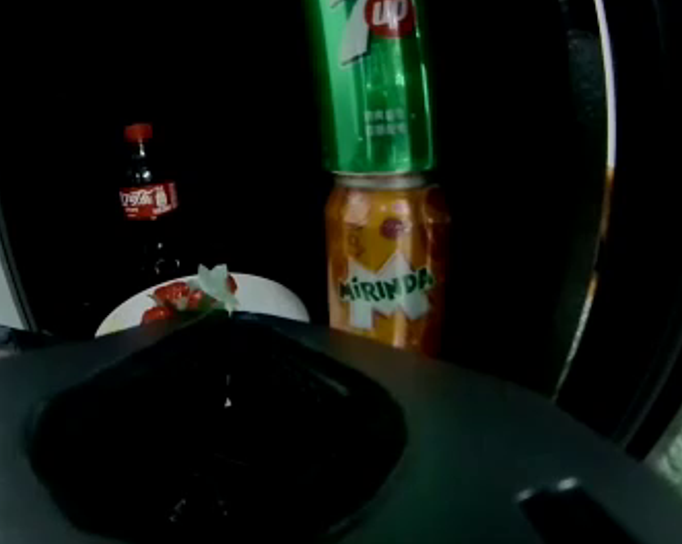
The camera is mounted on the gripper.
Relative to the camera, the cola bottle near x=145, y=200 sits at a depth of 233 millimetres.
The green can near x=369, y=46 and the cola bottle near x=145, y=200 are 232 millimetres apart.
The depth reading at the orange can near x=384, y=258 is 132 millimetres.
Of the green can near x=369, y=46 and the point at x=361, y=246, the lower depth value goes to the green can near x=369, y=46.
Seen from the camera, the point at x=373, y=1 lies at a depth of 87 millimetres.
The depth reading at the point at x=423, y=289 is 138 millimetres.
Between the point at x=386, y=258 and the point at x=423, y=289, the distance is 21 millimetres.
